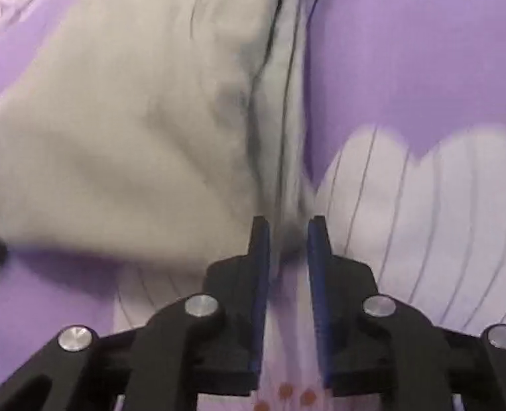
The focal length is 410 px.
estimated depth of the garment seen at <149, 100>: 177 mm
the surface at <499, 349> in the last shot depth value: 65 mm
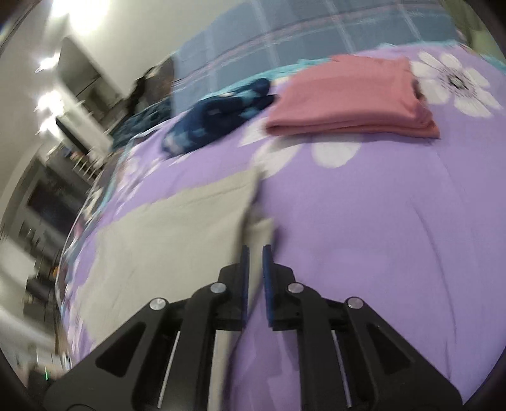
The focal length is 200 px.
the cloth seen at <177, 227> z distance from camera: 234 mm
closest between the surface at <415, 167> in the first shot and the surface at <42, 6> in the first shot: The surface at <415, 167> in the first shot
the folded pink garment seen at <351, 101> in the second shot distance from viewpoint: 162 mm
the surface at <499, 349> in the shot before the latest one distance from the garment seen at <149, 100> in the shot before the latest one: 165 mm
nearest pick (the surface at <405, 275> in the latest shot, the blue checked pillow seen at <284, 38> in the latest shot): The surface at <405, 275> in the latest shot
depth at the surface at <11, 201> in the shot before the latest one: 192 mm
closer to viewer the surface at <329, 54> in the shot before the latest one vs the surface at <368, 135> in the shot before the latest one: The surface at <368, 135> in the shot before the latest one
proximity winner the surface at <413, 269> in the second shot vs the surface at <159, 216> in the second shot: The surface at <413, 269> in the second shot
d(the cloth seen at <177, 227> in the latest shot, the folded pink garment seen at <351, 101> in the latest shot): 250 mm
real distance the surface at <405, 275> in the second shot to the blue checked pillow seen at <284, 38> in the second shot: 853 mm
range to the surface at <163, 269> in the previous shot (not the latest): 152 mm
